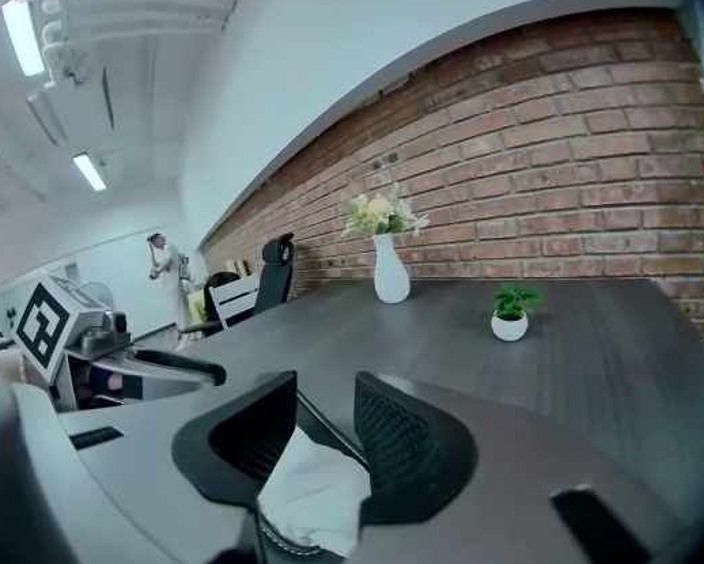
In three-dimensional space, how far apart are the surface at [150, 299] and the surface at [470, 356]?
460.9 centimetres or so.
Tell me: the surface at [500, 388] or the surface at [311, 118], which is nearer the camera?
the surface at [500, 388]
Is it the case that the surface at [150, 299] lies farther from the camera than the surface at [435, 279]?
Yes.
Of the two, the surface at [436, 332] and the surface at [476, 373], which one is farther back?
The surface at [436, 332] is further away.
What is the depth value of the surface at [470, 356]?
The camera is 31.6 centimetres from the surface at [470, 356].
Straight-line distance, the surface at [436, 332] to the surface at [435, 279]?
Estimated: 33.9 centimetres.
